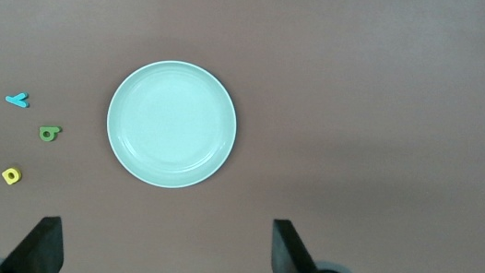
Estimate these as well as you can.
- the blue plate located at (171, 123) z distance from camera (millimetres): 565
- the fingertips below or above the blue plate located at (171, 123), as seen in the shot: below
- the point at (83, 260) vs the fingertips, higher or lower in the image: lower
